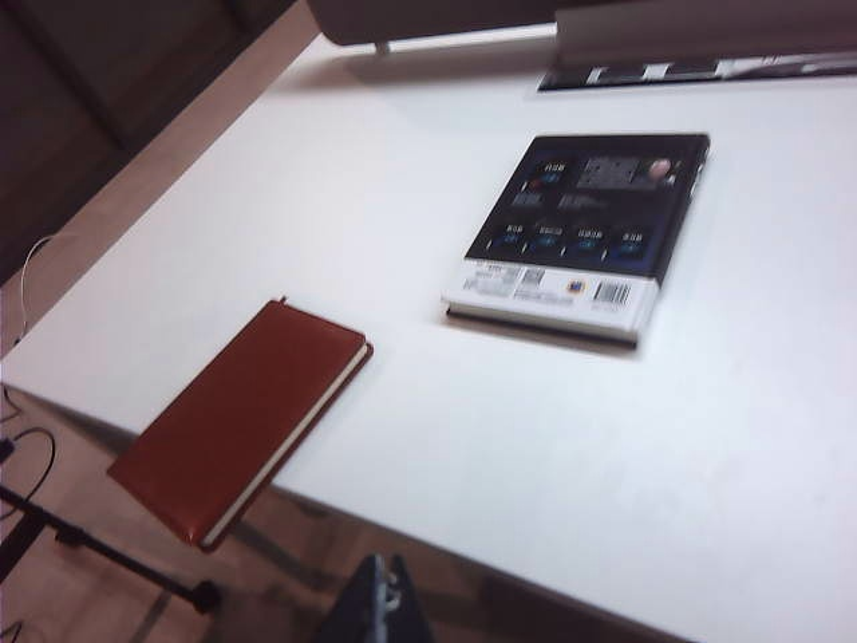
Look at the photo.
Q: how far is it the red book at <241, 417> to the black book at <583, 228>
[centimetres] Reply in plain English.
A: The actual distance between the red book at <241, 417> and the black book at <583, 228> is close to 34.5 cm.
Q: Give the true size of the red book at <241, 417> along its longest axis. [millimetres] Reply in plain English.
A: The longest visible dimension of the red book at <241, 417> is 215 mm.
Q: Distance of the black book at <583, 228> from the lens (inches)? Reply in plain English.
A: In this image, the depth of the black book at <583, 228> is roughly 21.5 in.
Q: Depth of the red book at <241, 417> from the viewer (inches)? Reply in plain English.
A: The depth of the red book at <241, 417> is 21.0 in.
